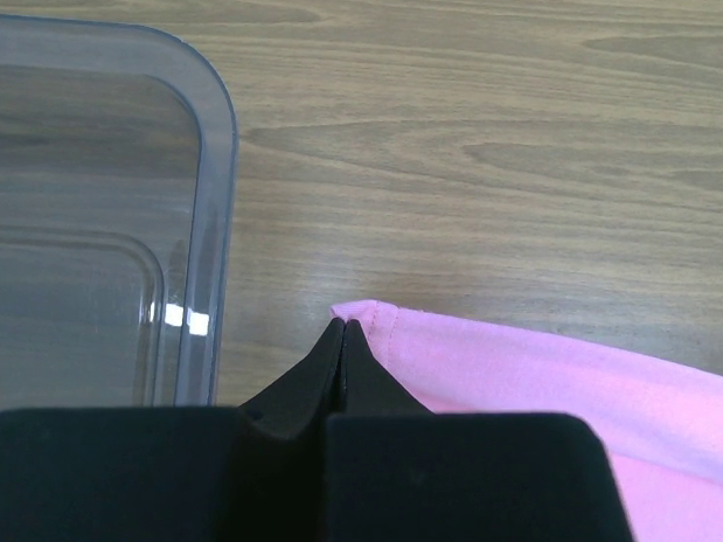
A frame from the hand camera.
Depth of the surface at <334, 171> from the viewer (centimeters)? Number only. 24.5
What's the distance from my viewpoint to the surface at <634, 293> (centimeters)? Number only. 23.8
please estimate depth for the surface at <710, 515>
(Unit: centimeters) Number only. 22.0
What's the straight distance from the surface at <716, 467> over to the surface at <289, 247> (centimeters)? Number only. 23.8
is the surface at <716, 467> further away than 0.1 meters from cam yes
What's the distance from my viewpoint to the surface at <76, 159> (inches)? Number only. 9.6
